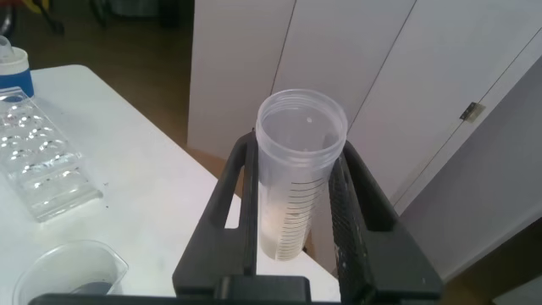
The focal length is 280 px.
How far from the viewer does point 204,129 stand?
1.52m

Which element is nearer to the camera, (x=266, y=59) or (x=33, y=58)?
(x=266, y=59)

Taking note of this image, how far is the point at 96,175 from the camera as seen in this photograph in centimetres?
44.7

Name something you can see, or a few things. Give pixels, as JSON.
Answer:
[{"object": "tube", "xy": [291, 211]}]

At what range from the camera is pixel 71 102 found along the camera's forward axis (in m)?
0.58

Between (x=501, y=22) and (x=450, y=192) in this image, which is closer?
(x=501, y=22)

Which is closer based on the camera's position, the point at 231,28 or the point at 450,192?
the point at 450,192

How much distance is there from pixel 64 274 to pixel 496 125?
1031 millimetres

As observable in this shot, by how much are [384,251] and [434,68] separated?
79.6cm

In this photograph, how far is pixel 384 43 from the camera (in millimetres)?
901

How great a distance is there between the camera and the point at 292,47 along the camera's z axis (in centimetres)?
111.0

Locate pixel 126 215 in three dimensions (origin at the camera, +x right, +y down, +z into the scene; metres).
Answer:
(-0.215, 0.091, 0.414)

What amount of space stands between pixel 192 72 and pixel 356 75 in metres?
0.78

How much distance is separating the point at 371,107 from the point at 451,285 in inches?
39.36

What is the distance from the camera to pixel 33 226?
37.0 centimetres

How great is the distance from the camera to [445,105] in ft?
2.15

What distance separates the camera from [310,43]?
1057 mm

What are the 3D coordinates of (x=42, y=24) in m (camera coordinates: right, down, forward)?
(-2.021, -1.162, 2.430)
